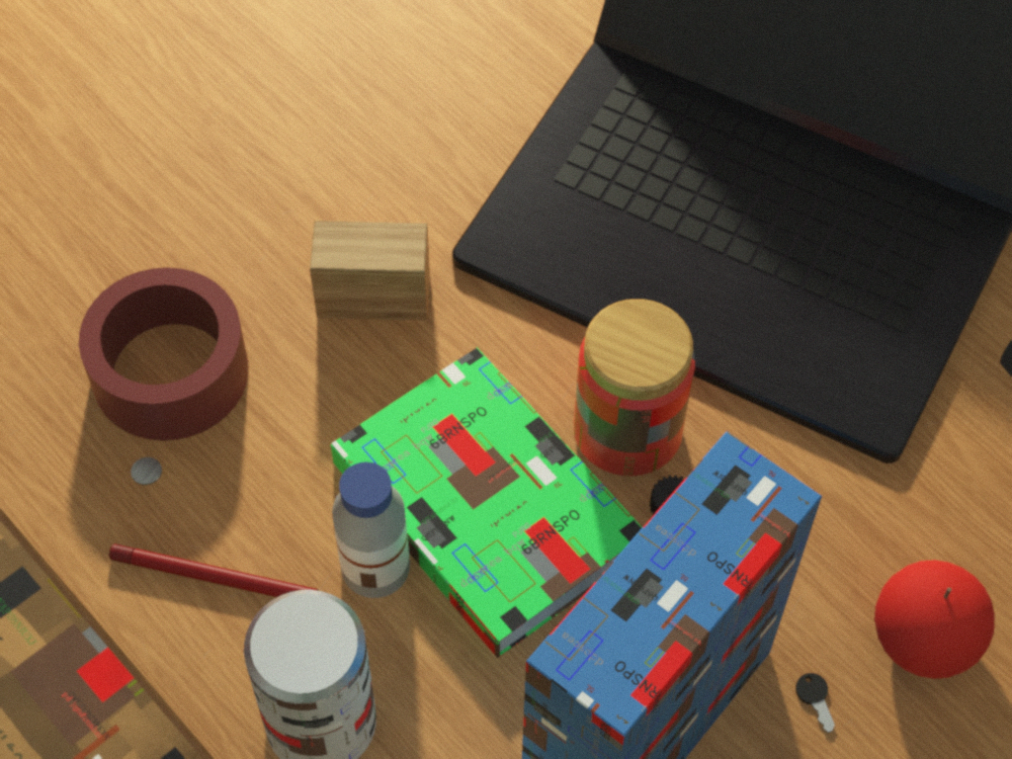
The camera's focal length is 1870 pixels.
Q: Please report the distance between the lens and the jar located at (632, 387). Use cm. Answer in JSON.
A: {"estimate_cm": 110.9}
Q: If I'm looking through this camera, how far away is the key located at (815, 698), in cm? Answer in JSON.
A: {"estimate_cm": 112.3}
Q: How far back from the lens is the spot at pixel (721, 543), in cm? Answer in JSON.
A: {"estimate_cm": 94.7}
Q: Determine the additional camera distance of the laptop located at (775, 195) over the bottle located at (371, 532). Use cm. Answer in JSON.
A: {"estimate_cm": 21.6}
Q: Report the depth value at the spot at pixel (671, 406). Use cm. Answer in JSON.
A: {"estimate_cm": 113.3}
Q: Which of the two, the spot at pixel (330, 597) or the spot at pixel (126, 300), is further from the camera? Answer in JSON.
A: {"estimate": "spot at pixel (126, 300)"}
